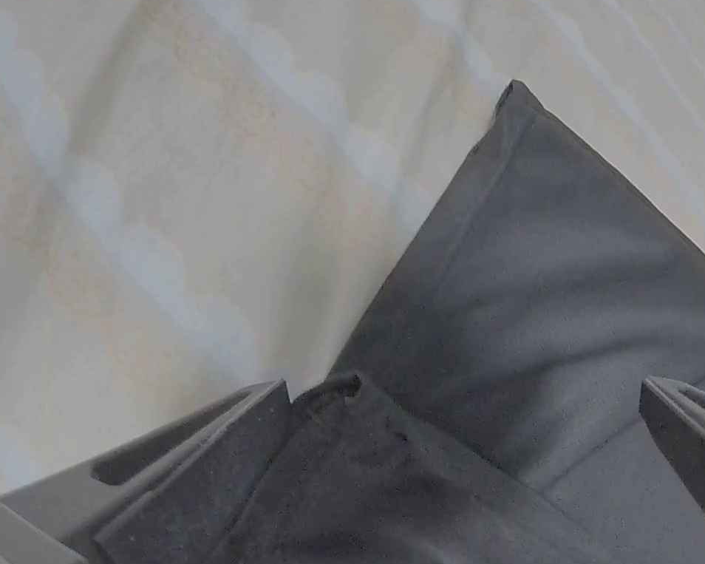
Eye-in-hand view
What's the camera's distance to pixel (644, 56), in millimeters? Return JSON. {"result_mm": 191}
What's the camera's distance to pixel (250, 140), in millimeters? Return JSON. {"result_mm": 127}
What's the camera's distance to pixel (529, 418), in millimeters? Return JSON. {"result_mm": 136}
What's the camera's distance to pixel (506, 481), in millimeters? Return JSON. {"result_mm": 130}
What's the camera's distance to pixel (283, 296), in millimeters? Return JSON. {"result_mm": 125}
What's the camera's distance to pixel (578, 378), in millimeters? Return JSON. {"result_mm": 142}
